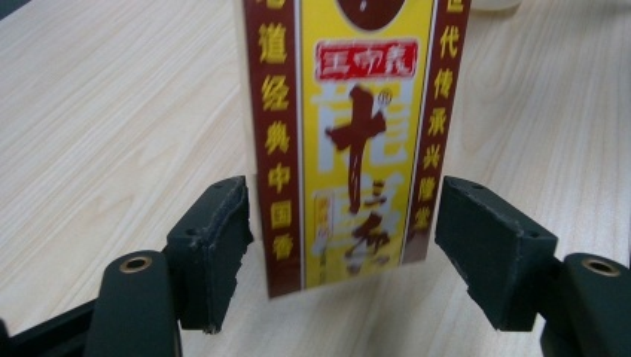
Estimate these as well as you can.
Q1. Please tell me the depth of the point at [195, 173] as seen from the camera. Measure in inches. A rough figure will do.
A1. About 8 inches.

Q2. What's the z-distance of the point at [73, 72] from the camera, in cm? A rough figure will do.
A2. About 28 centimeters.

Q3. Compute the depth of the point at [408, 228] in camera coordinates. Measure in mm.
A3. About 99 millimeters.

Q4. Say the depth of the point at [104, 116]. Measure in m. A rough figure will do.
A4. About 0.24 meters.

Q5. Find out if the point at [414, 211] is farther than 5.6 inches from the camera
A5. No.

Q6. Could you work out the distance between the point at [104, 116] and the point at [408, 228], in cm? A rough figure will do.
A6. About 24 centimeters.

